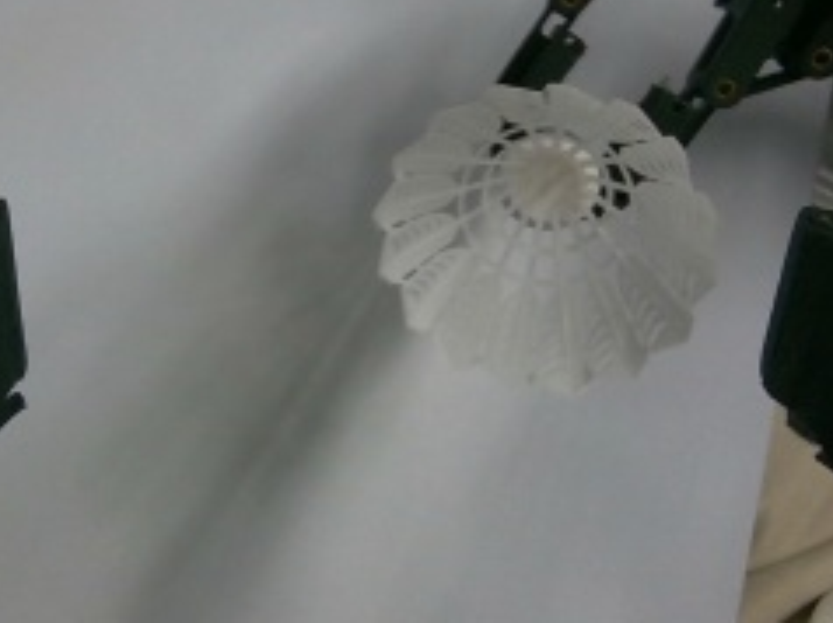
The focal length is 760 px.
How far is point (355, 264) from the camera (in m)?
0.30
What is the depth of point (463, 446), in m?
0.27
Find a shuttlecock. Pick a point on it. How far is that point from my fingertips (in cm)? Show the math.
Where the fingertips would meet: at (386, 254), depth ≈ 11.4 cm
Shuttlecock: at (547, 229), depth ≈ 16.8 cm
Forward = object depth - fingertip depth = 16.8 - 11.4 = 5.4 cm
Right of the fingertips ≈ 4.0 cm
Down from the fingertips ≈ -0.2 cm
Total distance = √(forward² + right² + down²) = √(5.4² + 4.0² + (-0.2)²) = 6.7 cm
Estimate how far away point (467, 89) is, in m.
0.37
